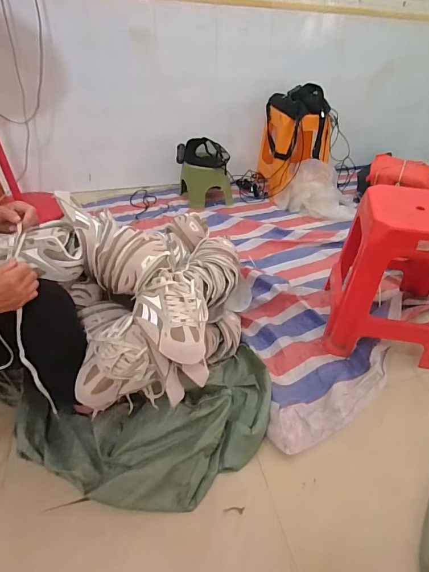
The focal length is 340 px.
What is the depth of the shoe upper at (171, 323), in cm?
72.4
